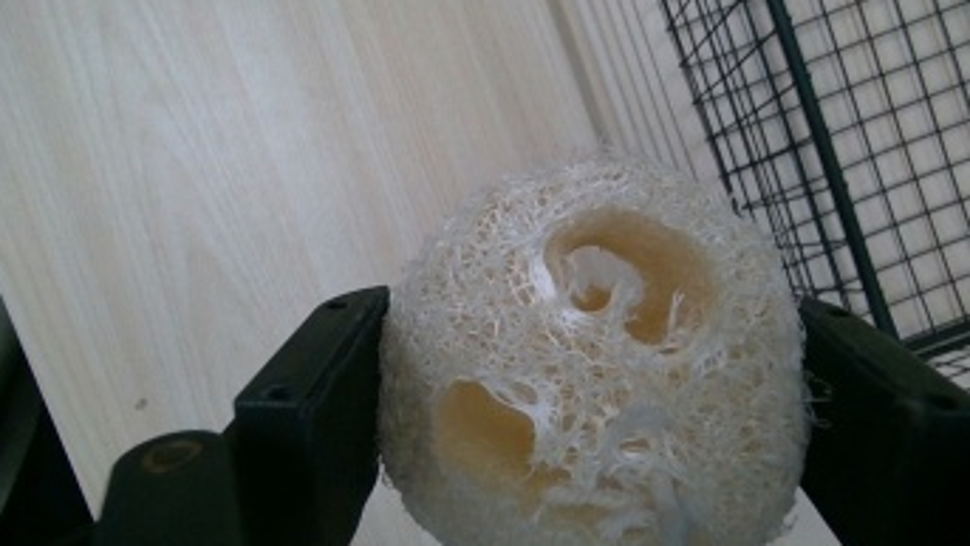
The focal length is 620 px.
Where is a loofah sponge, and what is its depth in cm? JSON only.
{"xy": [595, 414], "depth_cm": 7.5}
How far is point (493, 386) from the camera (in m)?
0.08
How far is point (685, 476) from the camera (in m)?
0.07
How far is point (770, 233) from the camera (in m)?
0.22
